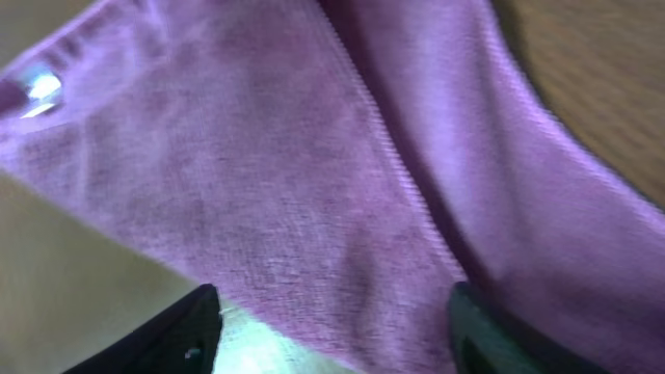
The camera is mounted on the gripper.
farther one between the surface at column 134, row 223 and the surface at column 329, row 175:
the surface at column 134, row 223
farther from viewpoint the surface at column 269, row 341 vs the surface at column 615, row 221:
the surface at column 269, row 341
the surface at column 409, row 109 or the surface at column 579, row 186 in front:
the surface at column 579, row 186
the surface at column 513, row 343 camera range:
0.06 m
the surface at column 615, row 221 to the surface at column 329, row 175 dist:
0.10 m
